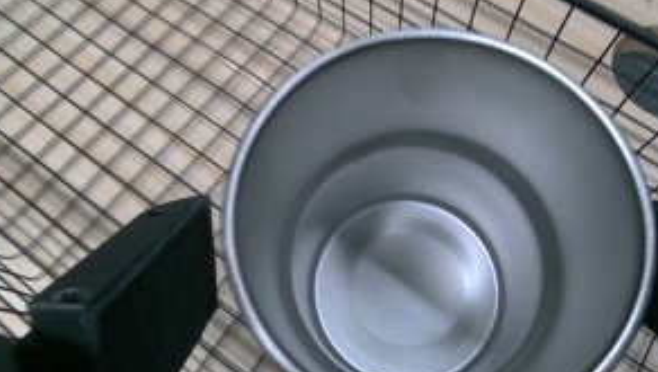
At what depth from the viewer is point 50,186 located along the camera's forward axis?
7.57 inches

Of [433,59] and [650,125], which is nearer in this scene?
[433,59]

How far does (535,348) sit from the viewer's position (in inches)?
4.35

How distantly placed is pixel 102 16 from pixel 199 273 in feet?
0.594

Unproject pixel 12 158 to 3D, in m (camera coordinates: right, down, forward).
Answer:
(-0.120, -0.010, 0.198)

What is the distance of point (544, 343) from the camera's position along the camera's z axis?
0.108 metres

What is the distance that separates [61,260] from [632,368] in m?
0.198

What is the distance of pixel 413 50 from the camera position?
0.345 feet

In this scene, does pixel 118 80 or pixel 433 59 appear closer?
pixel 433 59

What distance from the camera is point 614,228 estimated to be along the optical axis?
0.308ft

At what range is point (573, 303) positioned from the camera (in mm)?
104

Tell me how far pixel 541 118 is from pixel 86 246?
0.157 metres

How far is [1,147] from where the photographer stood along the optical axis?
20.0cm

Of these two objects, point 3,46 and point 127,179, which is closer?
point 127,179

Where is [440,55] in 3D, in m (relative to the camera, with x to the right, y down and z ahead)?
(0.025, -0.029, 0.106)

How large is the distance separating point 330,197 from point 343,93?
4.0 cm

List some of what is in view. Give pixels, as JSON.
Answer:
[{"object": "steel cup", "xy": [438, 235]}]

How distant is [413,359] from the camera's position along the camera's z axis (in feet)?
0.476
